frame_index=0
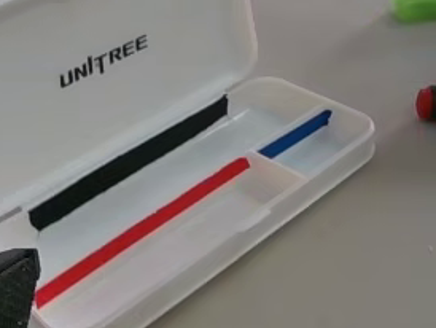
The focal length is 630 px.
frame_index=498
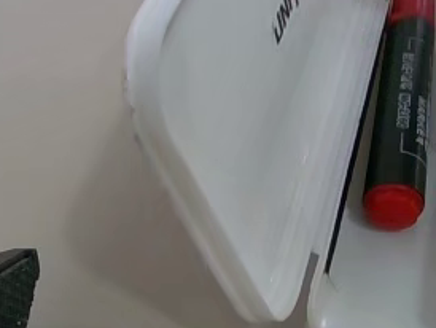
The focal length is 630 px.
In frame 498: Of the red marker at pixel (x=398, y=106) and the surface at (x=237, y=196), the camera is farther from the red marker at pixel (x=398, y=106).
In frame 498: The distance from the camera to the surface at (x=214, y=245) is 121 millimetres.
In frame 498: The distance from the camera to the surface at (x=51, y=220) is 207 millimetres.
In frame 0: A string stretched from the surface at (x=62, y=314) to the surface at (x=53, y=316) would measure 4 millimetres.
